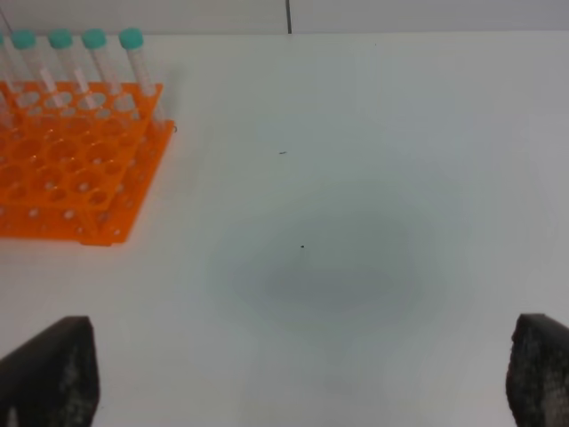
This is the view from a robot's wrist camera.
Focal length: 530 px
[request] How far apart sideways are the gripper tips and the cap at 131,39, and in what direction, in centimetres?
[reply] left: 14.1 cm
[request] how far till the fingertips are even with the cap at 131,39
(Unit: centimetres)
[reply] 41.7 cm
